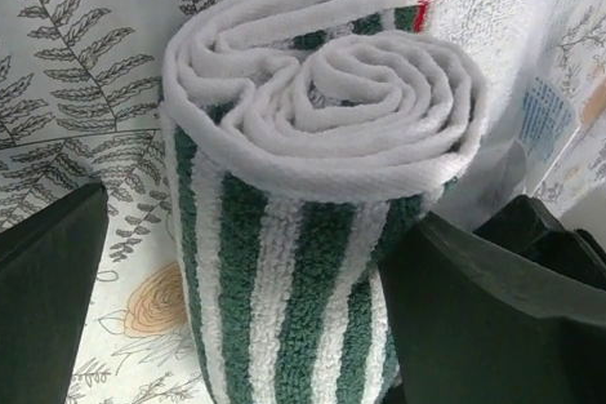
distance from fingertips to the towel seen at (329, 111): 4.4 cm.
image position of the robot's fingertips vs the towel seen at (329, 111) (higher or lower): Lower.
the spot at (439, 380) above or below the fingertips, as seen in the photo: Below.
